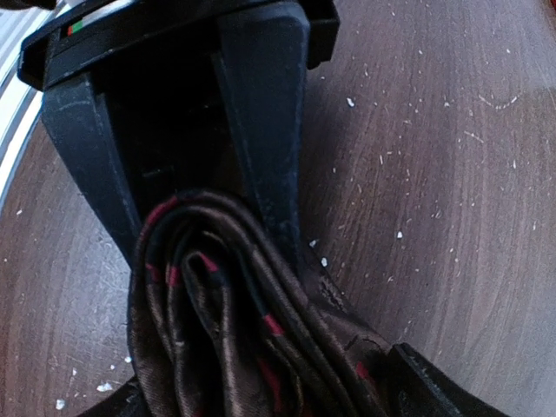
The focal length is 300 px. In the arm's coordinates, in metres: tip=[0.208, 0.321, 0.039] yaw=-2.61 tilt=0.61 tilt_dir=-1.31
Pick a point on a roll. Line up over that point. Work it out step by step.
Roll: pixel (226, 339)
Going straight down, the gripper lands at: (286, 364)
Error right in the image ≈ -0.019 m
Error up in the image ≈ 0.021 m
Image right, in the arm's axes = (cos(yaw), sin(yaw)) = (cos(-2.61), sin(-2.61)) = (-0.862, -0.507)
Image up, in the arm's axes = (-sin(yaw), cos(yaw)) = (0.507, -0.862)
Move = error right * image right + error up * image up = -0.019 * (-0.862, -0.507) + 0.021 * (0.507, -0.862) = (0.027, -0.008) m
Goal = tip + move = (0.208, 0.321) + (0.027, -0.008) = (0.235, 0.313) m
Distance to move = sqrt(0.027^2 + (-0.008)^2) = 0.028 m
Already lined up (within 0.02 m)? 0.028 >= 0.02, so no
